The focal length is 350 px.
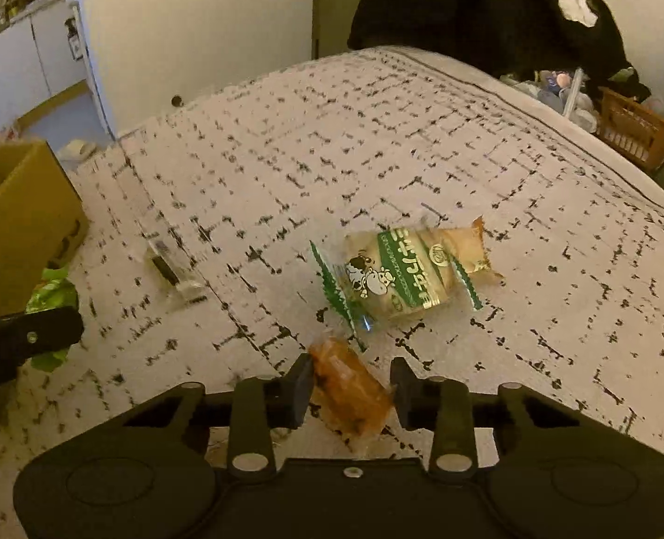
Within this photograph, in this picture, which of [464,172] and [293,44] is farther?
[293,44]

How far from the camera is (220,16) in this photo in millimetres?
1023

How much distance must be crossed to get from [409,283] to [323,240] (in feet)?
0.280

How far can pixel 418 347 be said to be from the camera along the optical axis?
0.184 meters

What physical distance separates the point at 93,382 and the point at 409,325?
200 mm

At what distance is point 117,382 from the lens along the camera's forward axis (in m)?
0.174

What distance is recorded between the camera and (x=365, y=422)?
0.122m

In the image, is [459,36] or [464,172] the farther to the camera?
[459,36]

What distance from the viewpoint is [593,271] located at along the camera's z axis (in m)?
0.209

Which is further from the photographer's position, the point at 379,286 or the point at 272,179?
the point at 272,179

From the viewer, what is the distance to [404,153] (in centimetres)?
29.4

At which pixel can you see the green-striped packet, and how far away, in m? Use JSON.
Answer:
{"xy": [399, 275], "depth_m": 0.172}

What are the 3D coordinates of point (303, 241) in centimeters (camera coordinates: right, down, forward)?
(-1.9, -1.9, 23.8)

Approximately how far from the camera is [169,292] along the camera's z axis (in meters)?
0.198

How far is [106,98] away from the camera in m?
0.957

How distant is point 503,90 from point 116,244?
1.606ft

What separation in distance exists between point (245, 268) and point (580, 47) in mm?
646

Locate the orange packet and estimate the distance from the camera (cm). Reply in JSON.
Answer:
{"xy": [351, 393], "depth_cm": 12.5}

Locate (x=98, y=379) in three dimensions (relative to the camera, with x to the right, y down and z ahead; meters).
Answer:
(-0.148, 0.067, 0.175)
